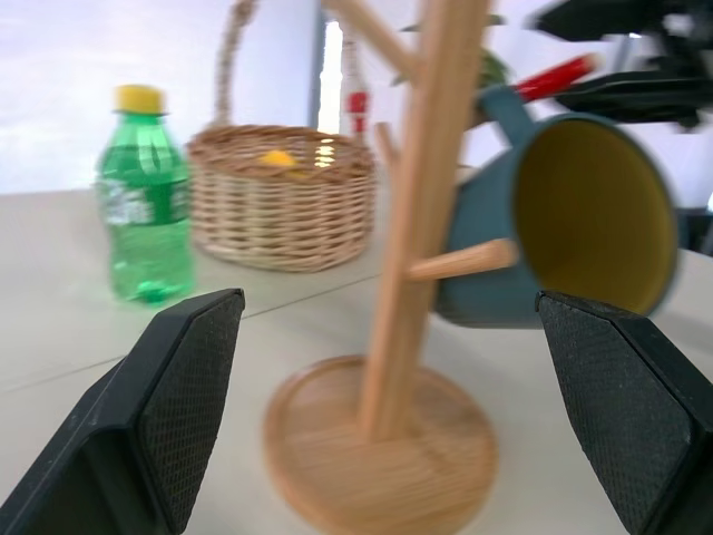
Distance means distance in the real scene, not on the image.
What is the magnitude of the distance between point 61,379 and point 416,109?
0.27 m

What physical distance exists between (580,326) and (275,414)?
0.646ft

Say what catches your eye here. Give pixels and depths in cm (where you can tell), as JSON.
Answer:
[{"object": "post", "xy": [418, 224], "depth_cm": 18.1}, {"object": "mug", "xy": [556, 224]}]

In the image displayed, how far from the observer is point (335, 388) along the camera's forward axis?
262 mm

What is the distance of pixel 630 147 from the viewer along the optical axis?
0.574 feet

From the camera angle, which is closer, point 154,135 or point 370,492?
point 370,492

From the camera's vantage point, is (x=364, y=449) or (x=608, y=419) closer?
(x=608, y=419)

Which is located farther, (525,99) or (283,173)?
(283,173)

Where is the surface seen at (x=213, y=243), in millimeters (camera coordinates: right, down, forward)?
(-140, -25, 429)

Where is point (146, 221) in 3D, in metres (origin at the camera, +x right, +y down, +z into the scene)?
(-0.151, -0.035, 0.315)

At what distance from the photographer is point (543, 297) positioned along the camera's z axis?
10.1 centimetres

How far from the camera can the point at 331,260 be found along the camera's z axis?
43.2cm

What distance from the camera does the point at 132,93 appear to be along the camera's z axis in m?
0.29

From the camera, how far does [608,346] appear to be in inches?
2.95

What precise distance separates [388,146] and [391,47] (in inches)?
1.63

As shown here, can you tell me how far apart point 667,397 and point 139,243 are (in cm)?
33.3

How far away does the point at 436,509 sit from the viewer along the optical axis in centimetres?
20.4

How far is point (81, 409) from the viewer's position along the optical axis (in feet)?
0.20
